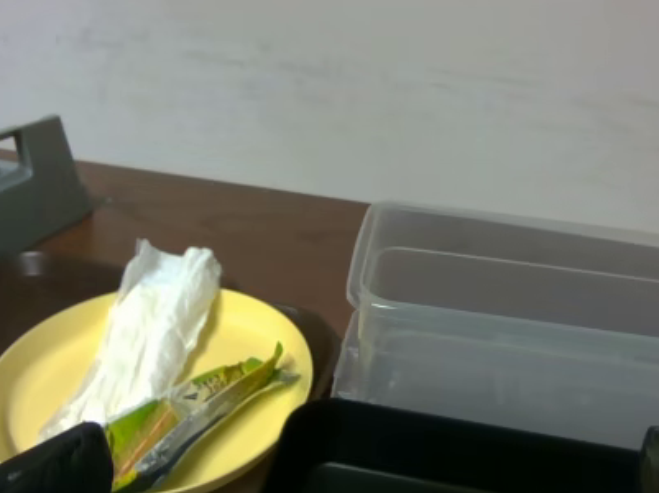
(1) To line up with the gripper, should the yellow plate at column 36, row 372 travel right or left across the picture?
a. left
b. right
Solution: b. right
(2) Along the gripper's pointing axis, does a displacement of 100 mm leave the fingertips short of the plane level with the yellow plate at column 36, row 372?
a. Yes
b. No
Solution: a. Yes
